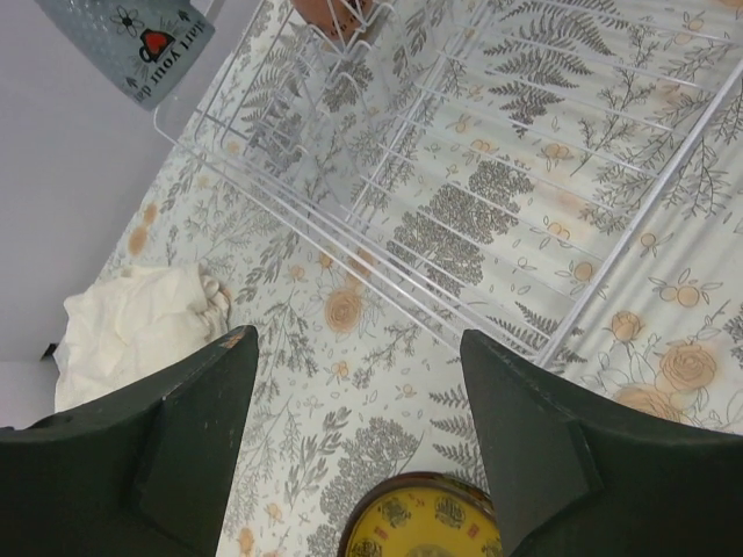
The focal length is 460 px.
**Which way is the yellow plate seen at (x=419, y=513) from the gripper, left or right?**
To center on the yellow plate seen at (x=419, y=513), the arm must translate right.

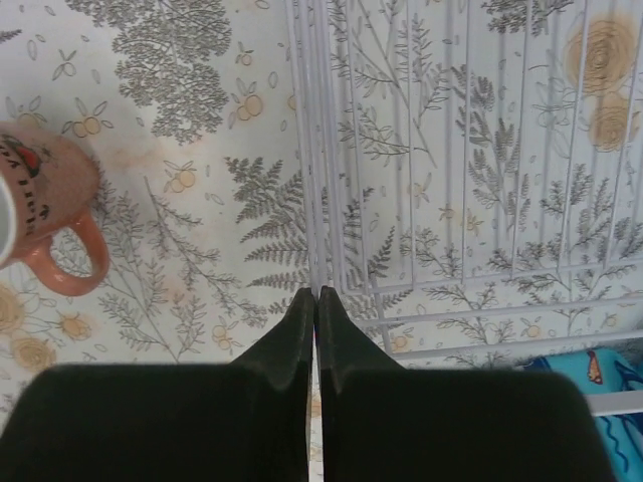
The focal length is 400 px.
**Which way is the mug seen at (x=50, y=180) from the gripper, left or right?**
To center on the mug seen at (x=50, y=180), the arm must translate left.

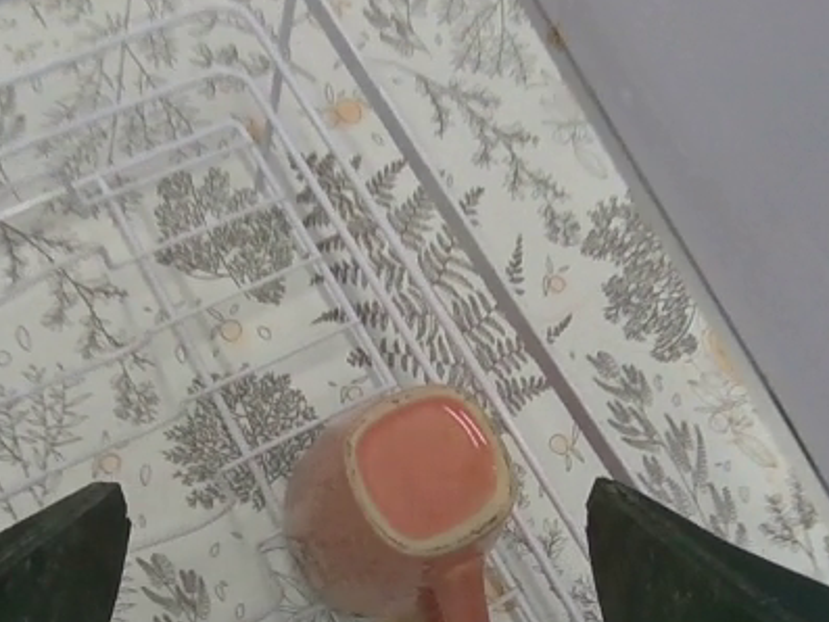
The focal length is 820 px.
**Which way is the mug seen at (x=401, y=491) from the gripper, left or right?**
To center on the mug seen at (x=401, y=491), the arm must translate right.

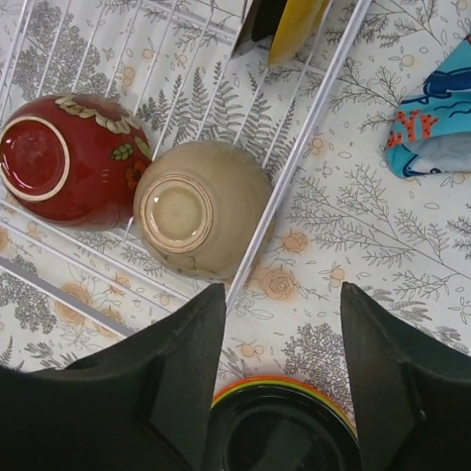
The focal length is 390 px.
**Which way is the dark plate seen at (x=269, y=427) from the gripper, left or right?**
To center on the dark plate seen at (x=269, y=427), the arm must translate left.

